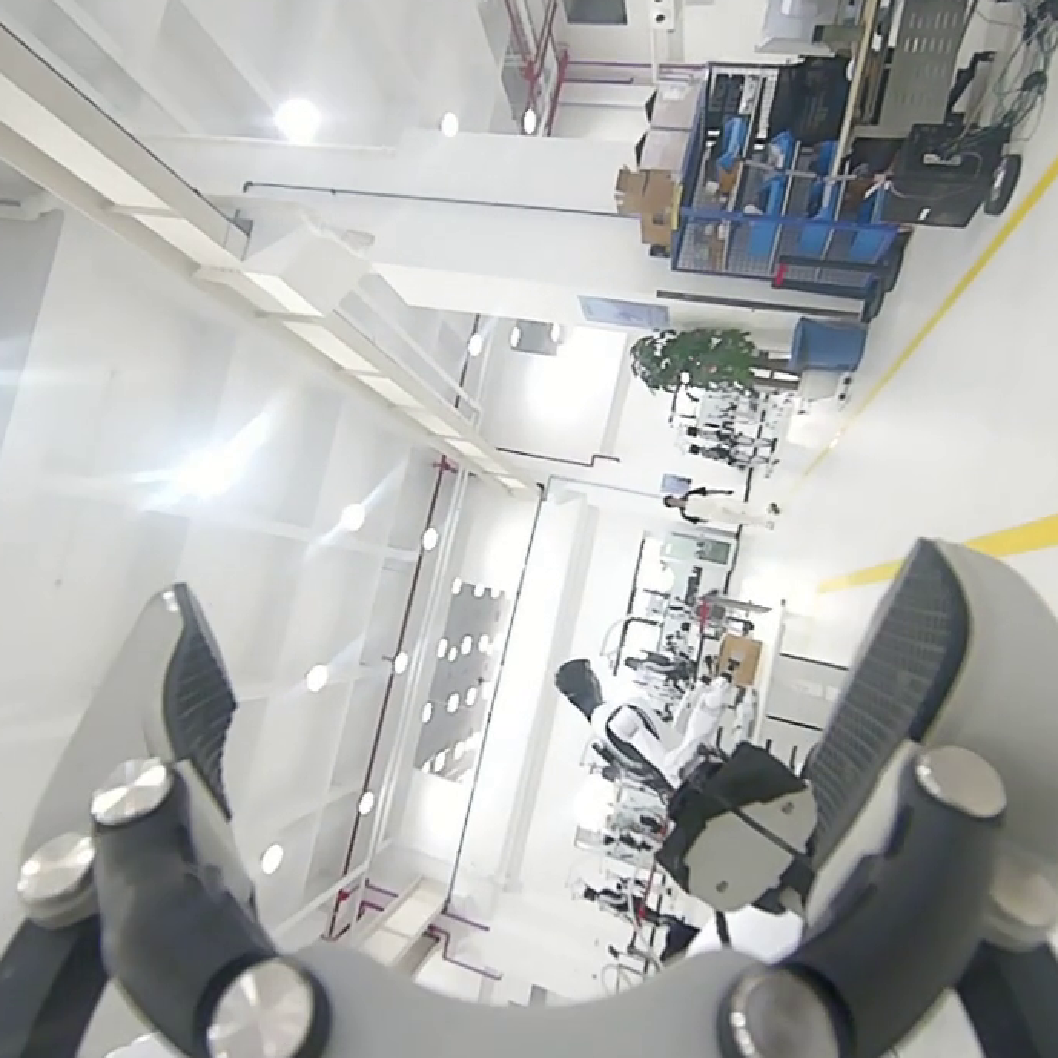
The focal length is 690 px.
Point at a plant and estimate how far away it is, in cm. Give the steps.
Position in the image: (697, 357)
Opposite edges: (631, 363), (755, 355)
Apparent size = √((755 - 631)² + (363 - 355)²) = 124 px
Actual size ≈ 105.6 cm
Depth = focal length × actual size / apparent size = 690 × 105.6 / 124 = 587.6 cm
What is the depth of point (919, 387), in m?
3.68
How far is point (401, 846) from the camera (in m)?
8.29
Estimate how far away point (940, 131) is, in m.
3.21
